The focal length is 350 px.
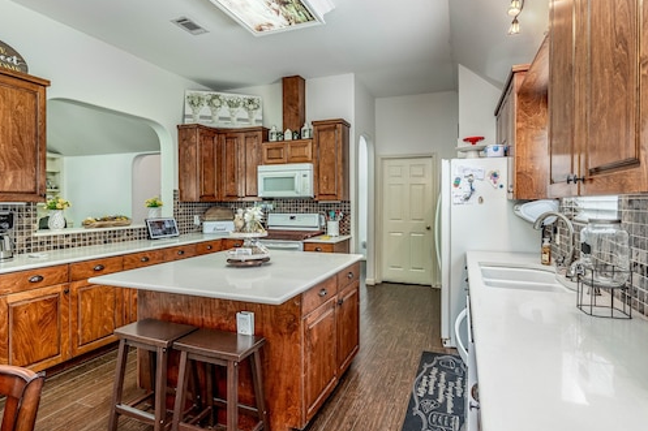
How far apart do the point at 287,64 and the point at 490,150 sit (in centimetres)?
267

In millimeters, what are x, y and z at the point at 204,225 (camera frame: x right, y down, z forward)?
(-1644, 137, 4929)

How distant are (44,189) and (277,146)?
2.45 m

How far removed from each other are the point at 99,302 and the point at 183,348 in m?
1.77

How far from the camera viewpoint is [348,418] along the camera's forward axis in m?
2.13

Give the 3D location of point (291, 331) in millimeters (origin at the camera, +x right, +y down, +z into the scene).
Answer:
(-167, 618, 1885)

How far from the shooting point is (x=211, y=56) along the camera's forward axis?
160 inches

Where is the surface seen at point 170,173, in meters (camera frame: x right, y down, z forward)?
(-2.01, -0.56, 4.70)

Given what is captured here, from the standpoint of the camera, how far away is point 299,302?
6.10 ft

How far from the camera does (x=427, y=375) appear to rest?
2.60 metres

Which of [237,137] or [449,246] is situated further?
[237,137]

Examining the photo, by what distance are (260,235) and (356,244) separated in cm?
260

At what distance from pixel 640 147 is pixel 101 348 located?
3856 millimetres

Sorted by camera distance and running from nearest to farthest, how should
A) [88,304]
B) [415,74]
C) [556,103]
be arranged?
1. [556,103]
2. [88,304]
3. [415,74]

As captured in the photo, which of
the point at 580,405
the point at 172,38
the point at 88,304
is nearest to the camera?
the point at 580,405

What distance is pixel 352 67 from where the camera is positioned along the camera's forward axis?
4.32 meters

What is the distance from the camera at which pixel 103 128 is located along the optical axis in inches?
234

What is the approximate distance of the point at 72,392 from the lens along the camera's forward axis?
2.55m

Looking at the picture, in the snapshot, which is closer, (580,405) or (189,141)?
(580,405)

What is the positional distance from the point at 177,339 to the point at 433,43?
11.9 ft

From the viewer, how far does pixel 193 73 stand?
4622 millimetres

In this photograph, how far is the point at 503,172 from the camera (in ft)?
9.48

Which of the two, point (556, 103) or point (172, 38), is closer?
point (556, 103)
